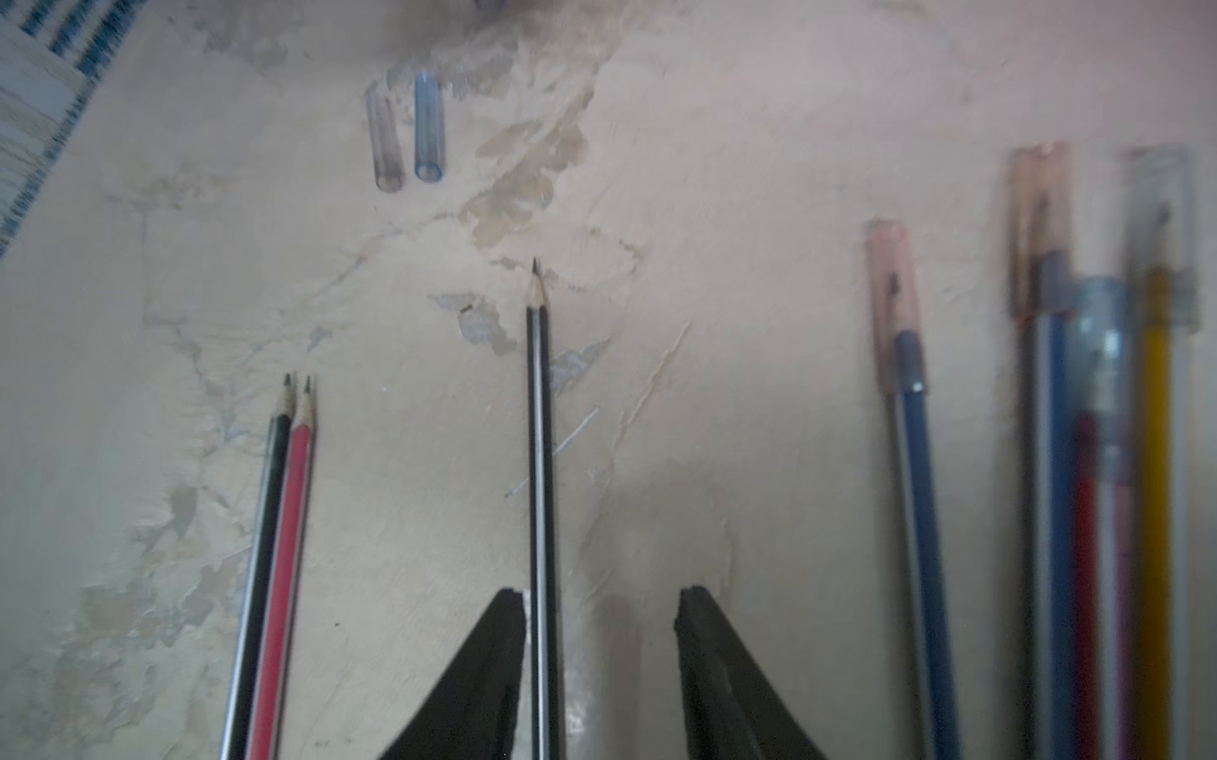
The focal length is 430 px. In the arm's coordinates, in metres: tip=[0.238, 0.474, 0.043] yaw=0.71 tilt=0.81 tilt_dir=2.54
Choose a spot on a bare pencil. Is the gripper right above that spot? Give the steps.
Bare pencil: pixel (540, 429)
Where the gripper would land: (629, 599)
Offset right in the image ~ -0.028 m
Offset up in the image ~ 0.047 m
Image right, in the arm's axes = (cos(yaw), sin(yaw)) = (cos(0.71), sin(0.71)) = (0.758, 0.652)
Image up, in the arm's axes = (-sin(yaw), cos(yaw)) = (-0.652, 0.758)
Move = offset right * image right + offset up * image up = -0.028 * (0.758, 0.652) + 0.047 * (-0.652, 0.758) = (-0.052, 0.017) m
Target = tip + move = (0.238, 0.474) + (-0.052, 0.017) = (0.186, 0.491) m
Length of the move = sqrt((-0.052)**2 + 0.017**2) = 0.055 m
Lined up (within 0.02 m)? 0.055 >= 0.02, so no
